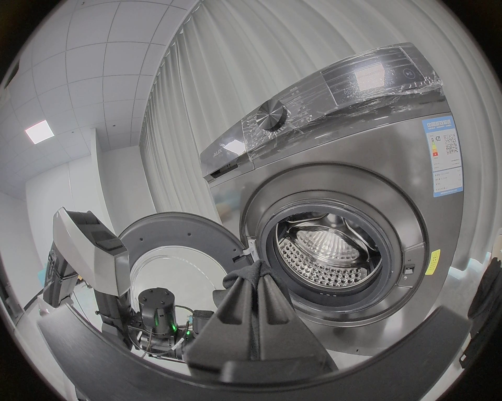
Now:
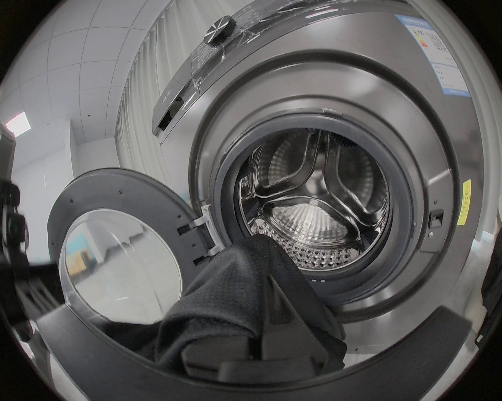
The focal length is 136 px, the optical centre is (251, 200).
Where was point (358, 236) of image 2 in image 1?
[367, 259]
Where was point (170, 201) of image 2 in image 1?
[228, 240]
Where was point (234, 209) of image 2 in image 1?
[273, 242]
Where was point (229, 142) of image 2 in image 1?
[277, 206]
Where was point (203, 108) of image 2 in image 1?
[258, 179]
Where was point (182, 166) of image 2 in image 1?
[234, 211]
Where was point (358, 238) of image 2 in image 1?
[367, 260]
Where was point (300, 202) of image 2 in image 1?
[320, 230]
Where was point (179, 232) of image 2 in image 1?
[233, 260]
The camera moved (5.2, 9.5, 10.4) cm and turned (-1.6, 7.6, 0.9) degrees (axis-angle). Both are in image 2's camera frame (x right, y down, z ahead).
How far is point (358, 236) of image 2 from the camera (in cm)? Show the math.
Same point in image 1: (367, 259)
Lens distortion: too large to triangulate
Depth ≈ 38.7 cm
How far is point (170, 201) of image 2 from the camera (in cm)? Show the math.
Same point in image 1: (228, 240)
Lens distortion: too large to triangulate
Depth ≈ 24.2 cm
